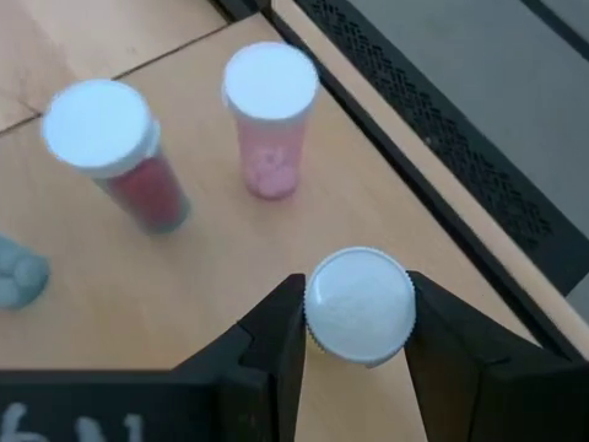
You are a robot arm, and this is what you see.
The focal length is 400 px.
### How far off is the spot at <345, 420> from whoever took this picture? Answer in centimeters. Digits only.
13.7

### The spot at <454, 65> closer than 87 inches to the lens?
Yes.

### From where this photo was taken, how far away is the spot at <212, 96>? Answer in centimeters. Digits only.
18.1

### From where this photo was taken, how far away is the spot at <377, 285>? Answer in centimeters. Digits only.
8.8

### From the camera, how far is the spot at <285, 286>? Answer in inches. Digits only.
3.8

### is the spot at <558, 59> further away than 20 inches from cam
Yes.

